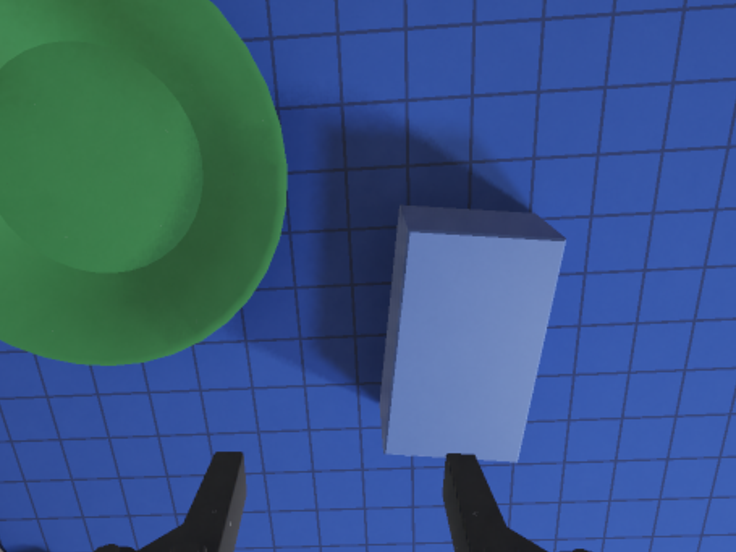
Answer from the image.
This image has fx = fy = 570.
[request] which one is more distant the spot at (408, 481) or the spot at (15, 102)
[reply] Looks like the spot at (408, 481).
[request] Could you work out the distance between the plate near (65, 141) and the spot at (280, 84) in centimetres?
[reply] Roughly 8.4 centimeters in a straight line.
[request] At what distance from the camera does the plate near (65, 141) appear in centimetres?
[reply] 20.9 centimeters.
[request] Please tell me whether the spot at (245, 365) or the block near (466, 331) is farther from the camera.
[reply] The spot at (245, 365) is further away.
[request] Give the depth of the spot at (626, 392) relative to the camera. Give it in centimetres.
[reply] I'd estimate 25.9 centimeters.
